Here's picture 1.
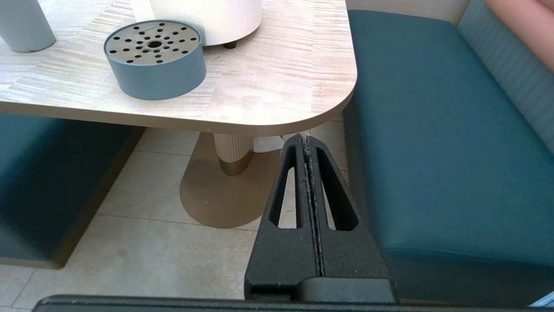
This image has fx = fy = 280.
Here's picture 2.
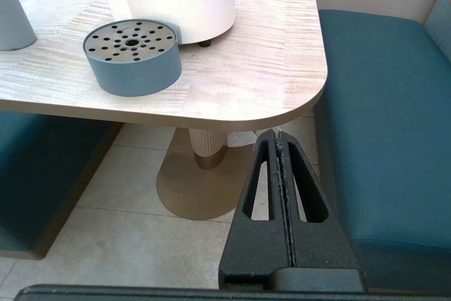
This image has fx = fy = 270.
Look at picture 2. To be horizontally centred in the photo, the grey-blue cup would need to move right.
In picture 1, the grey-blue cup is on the left.
